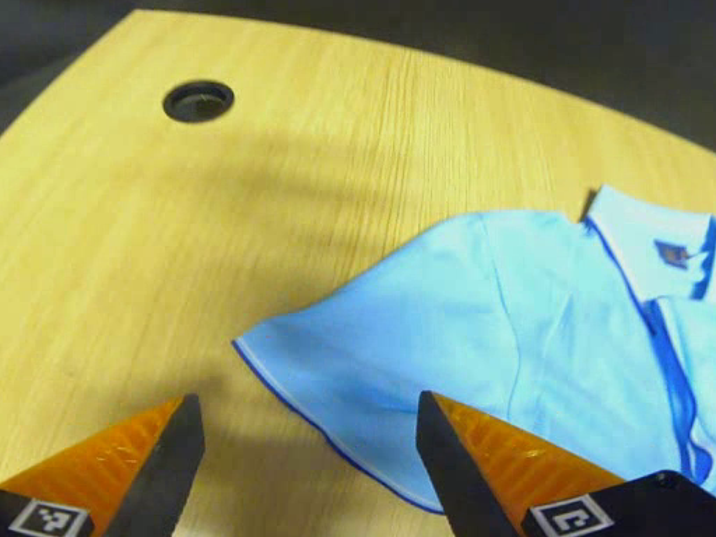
### At what distance from the camera does the sleeve at (347, 350) appear?
A. 22.3 cm
B. 12.3 cm
A. 22.3 cm

### At what distance from the camera does pixel (23, 101) appear?
A. 147.1 cm
B. 68.9 cm
C. 314.0 cm
D. 32.3 cm
D. 32.3 cm

### At what distance from the camera does pixel (239, 63) appear?
A. 33.8 cm
B. 4.2 cm
C. 16.9 cm
D. 8.4 cm
A. 33.8 cm

